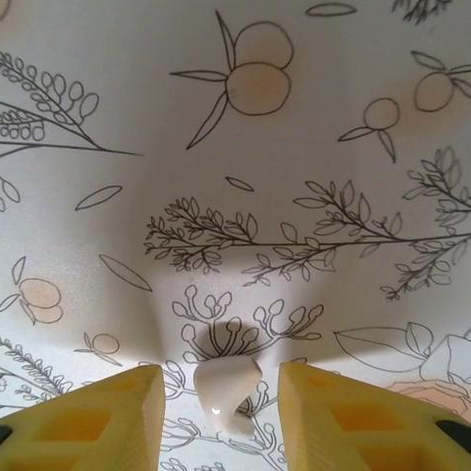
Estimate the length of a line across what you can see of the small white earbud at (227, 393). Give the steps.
True span ~ 1.4 cm
Endpoints: (194, 388), (248, 397)
Apparent span = sqrt((248 - 194)**2 + (397 - 388)**2) = 55 px
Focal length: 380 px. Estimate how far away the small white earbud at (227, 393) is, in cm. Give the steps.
Distance = focal length * true span / apparent span = 380 * 1.4 / 55 = 9.7 cm
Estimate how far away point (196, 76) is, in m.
0.066
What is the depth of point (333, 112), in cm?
6.8
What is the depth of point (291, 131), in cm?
7.0
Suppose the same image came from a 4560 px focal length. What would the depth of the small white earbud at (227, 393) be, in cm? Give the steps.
Distance = focal length * true span / apparent span = 4560 * 1.4 / 55 = 116.1 cm
